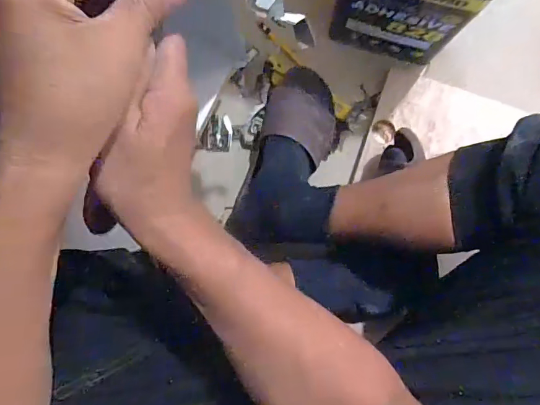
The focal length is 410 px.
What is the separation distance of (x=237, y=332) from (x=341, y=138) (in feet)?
1.240

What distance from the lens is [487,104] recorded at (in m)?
0.563

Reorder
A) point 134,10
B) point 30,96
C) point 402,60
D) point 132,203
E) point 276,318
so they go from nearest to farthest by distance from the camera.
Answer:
point 30,96 < point 134,10 < point 132,203 < point 276,318 < point 402,60

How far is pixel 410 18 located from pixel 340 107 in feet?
0.557

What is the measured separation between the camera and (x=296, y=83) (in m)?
0.542

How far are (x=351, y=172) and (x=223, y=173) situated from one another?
0.607ft

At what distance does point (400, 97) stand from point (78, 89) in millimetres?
474

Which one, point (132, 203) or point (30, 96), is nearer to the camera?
point (30, 96)

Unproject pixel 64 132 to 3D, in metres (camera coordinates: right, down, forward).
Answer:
(-0.099, -0.035, 0.210)

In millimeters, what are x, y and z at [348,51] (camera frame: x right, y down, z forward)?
(120, -229, 598)

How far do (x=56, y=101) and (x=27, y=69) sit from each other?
0.058ft

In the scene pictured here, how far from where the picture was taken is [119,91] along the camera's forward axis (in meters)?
0.220

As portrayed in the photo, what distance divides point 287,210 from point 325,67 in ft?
0.770

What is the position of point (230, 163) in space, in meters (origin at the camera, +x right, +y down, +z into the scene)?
(-0.056, -0.059, 0.605)

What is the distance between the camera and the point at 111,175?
0.252m

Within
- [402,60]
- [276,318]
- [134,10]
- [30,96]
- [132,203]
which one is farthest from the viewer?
[402,60]

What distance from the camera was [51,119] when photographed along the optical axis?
8.04 inches

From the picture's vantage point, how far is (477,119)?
0.554 metres

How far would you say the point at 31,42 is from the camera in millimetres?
189

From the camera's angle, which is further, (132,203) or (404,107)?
(404,107)

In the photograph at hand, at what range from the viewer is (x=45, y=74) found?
0.196 meters

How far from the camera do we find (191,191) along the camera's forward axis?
0.272 metres

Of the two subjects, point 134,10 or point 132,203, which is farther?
point 132,203
